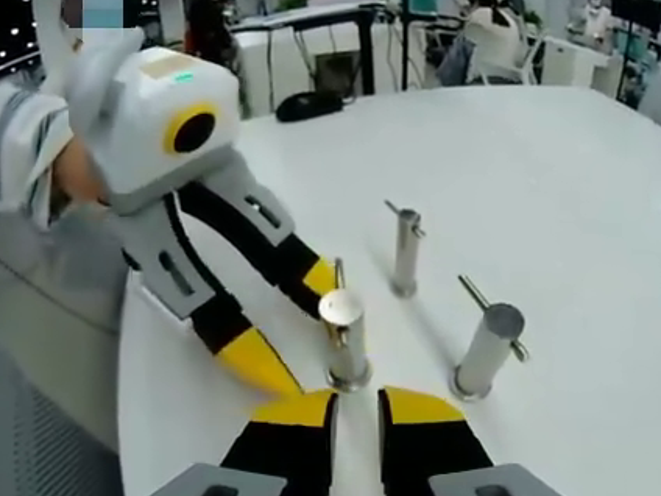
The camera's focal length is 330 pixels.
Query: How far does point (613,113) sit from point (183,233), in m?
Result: Roughly 0.917 m.
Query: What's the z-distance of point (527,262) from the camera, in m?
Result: The depth is 0.230 m.
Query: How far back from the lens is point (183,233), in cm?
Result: Its depth is about 16.0 cm.
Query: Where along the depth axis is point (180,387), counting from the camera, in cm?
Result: That's 18.0 cm.
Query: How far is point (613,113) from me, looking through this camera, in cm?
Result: I'd say 54.0 cm.
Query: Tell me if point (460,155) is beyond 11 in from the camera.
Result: yes
